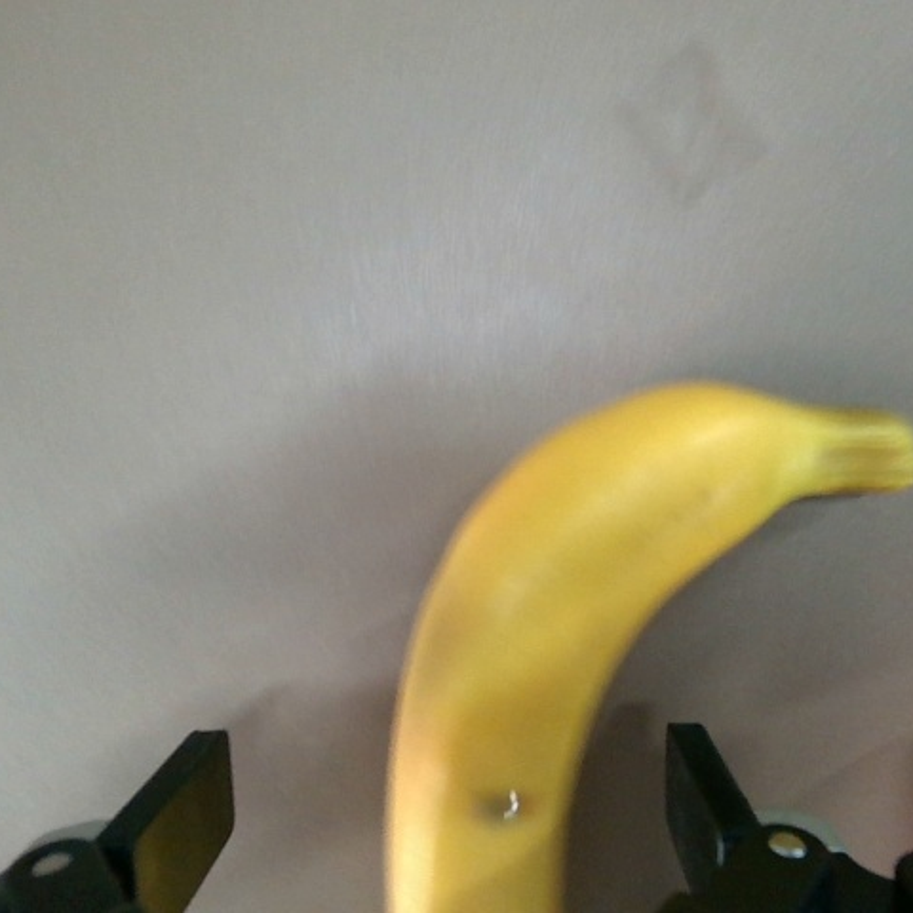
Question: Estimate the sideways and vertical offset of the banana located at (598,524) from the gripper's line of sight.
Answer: right: 0.028 m, up: 0.055 m

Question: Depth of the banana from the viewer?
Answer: 0.130 m

